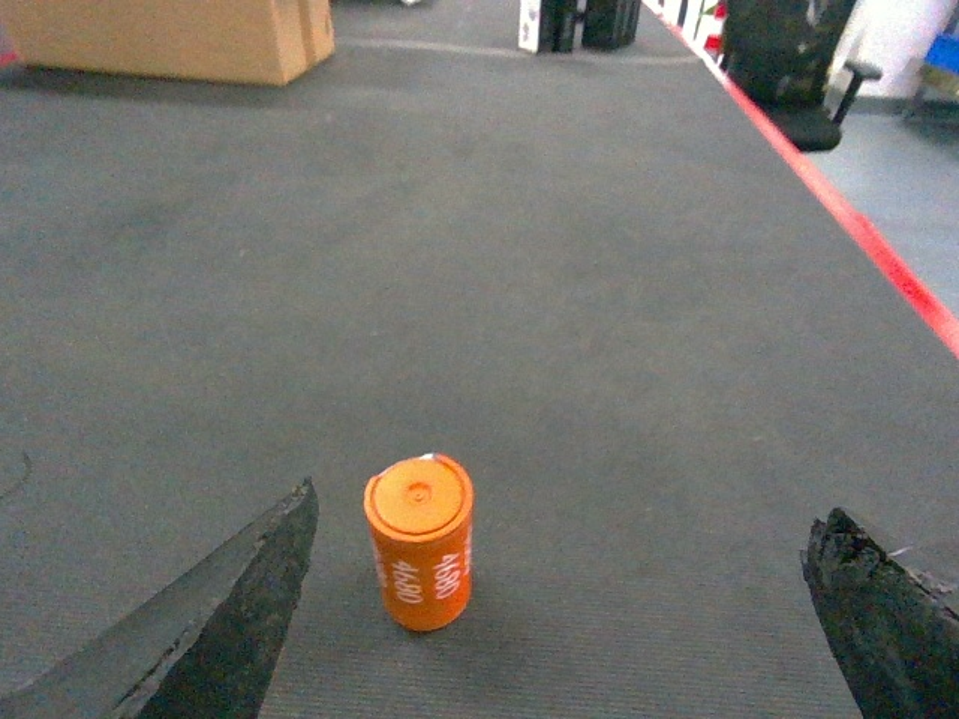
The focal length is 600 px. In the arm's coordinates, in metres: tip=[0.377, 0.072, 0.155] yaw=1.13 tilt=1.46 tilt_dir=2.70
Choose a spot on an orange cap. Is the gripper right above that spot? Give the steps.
Orange cap: at (417, 505)
Going straight down, the gripper lands: below the picture
Gap right in the picture ~ -0.038 m
Gap up in the picture ~ 0.100 m
Picture right, in the arm's axes = (cos(yaw), sin(yaw)) = (cos(1.13), sin(1.13)) = (0.427, 0.904)
Picture up, in the arm's axes = (-sin(yaw), cos(yaw)) = (-0.904, 0.427)
Move = gap right * picture right + gap up * picture up = -0.038 * (0.427, 0.904) + 0.100 * (-0.904, 0.427) = (-0.107, 0.008) m
New position = tip + move = (0.377, 0.072) + (-0.107, 0.008) = (0.270, 0.080) m
Length of the move = sqrt((-0.107)**2 + 0.008**2) = 0.107 m
Lined up (within 0.02 m)? 0.107 >= 0.02, so no
